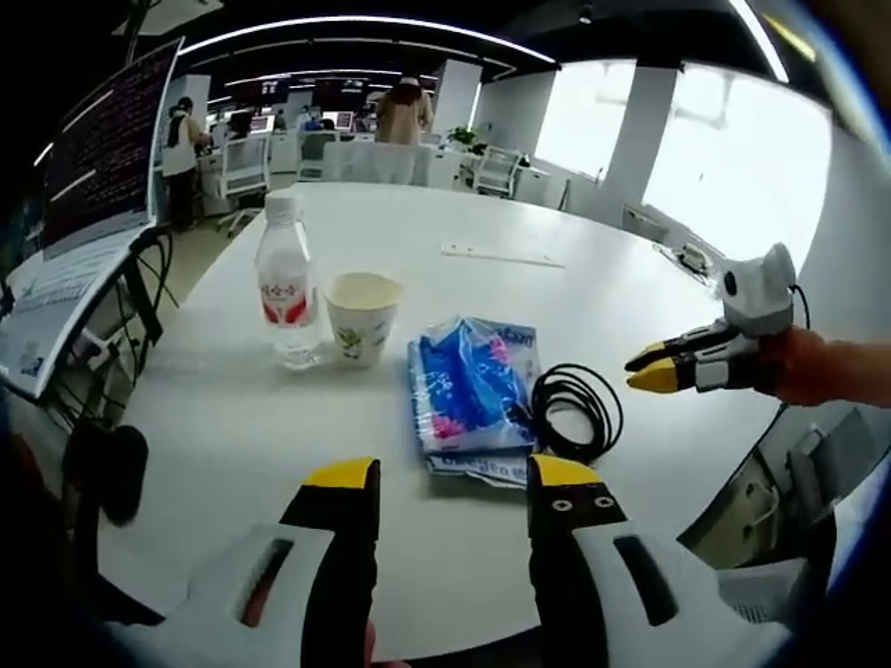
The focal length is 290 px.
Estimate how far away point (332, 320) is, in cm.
26.0
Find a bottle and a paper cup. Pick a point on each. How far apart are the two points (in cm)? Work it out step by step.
Bottle: pixel (286, 277), depth ≈ 20.6 cm
Paper cup: pixel (364, 299), depth ≈ 29.1 cm
Offset in the image plane ≈ 4.4 cm
Depth offset = 29.1 − 20.6 = 8.5 cm
Straight-line distance = √(offset in the image plane² + depth offset²) = √(4.4² + 8.5²) = 9.6 cm
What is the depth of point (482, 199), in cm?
102.8
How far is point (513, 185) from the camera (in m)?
3.18
